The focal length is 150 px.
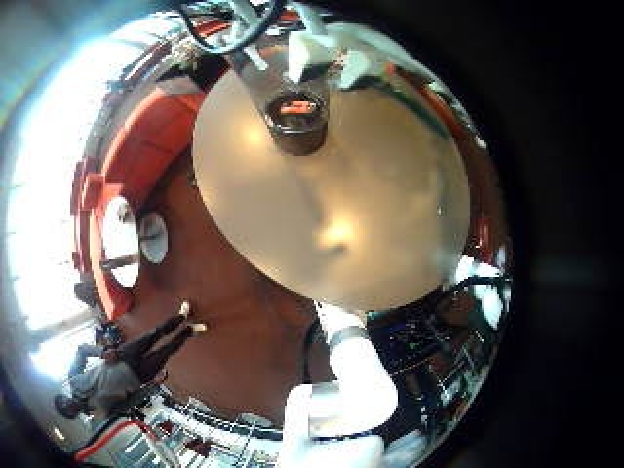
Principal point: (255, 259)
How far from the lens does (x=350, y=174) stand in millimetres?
239

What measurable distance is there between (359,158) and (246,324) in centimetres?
141.5

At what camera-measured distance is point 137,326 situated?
2232mm

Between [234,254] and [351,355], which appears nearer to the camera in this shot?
[351,355]

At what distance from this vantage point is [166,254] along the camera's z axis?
4.933 feet

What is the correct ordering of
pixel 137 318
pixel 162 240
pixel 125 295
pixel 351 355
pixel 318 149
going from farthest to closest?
pixel 137 318 > pixel 125 295 > pixel 162 240 > pixel 318 149 > pixel 351 355

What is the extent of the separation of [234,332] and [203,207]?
4.111ft

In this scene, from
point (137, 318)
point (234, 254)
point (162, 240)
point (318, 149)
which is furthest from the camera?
point (137, 318)

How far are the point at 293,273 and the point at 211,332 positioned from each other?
153.2 cm

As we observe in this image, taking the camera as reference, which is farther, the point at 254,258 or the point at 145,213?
the point at 145,213

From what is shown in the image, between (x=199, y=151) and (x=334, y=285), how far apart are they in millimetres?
487

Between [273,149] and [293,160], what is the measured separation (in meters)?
0.05

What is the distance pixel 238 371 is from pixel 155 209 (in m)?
2.18

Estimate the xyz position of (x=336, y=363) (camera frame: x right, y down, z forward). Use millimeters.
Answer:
(153, 191, 208)

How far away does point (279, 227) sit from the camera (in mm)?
310

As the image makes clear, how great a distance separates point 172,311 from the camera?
167.7 cm

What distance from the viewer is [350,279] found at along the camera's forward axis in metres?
0.28

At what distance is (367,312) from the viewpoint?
35.5 centimetres

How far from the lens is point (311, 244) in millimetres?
296

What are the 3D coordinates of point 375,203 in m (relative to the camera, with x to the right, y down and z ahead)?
(0.253, -0.117, 0.234)

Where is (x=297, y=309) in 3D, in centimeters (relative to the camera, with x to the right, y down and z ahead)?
(36.3, 40.6, 113.4)

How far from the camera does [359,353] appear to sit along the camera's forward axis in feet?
0.62

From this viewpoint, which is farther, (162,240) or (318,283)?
(162,240)
